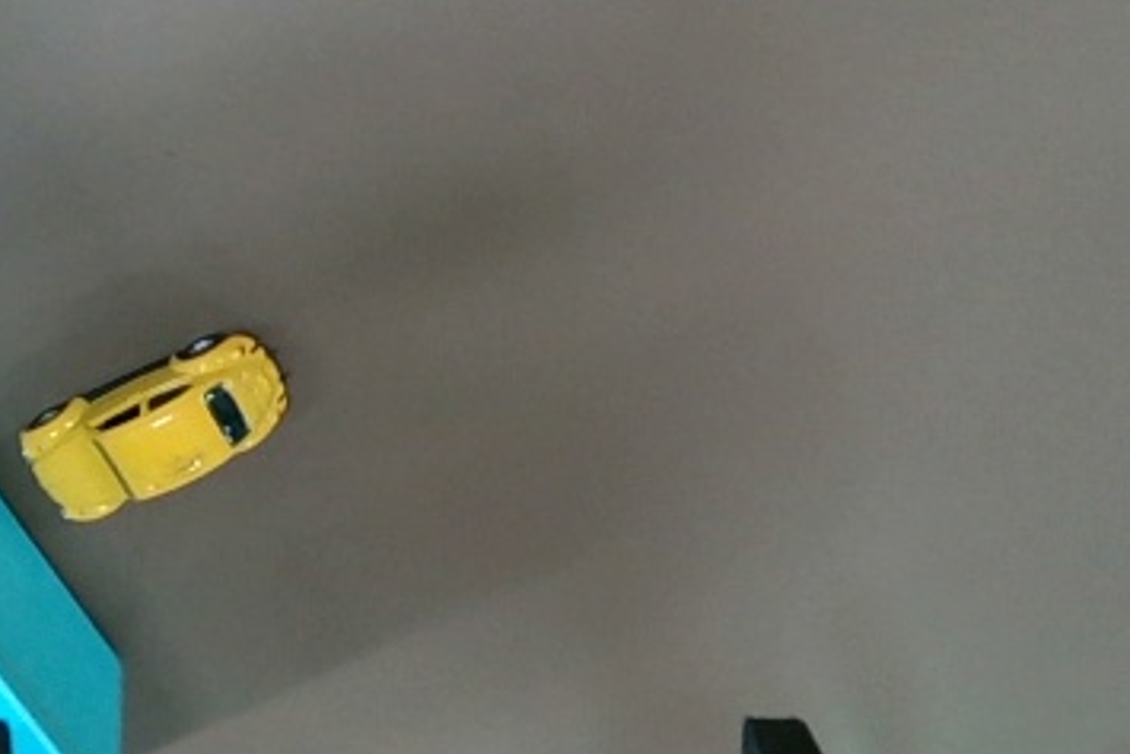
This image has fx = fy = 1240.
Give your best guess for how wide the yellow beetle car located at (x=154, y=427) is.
2.0 inches or so.
